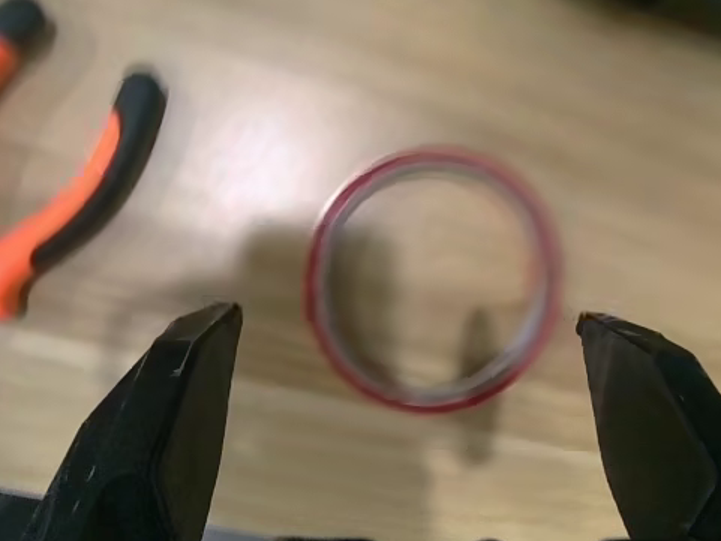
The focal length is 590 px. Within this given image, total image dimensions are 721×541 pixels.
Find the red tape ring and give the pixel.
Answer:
[435,276]

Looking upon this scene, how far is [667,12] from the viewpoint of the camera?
21.9cm

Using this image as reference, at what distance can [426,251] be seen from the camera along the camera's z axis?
225 millimetres

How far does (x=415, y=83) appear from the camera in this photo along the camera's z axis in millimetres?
217

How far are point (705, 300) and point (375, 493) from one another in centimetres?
16.1

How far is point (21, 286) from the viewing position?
0.609ft

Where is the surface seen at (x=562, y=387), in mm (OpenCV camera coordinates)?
(83, 48, 240)

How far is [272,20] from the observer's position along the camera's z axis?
0.676ft

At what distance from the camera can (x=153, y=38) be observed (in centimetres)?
20.1

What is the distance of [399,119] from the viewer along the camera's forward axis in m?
0.217

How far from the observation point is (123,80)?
0.657 feet

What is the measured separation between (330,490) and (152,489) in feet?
0.526

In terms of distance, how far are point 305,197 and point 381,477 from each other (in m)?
0.112

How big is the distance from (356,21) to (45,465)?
191 millimetres

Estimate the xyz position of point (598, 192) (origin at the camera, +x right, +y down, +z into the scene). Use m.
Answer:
(0.094, -0.031, 0.234)
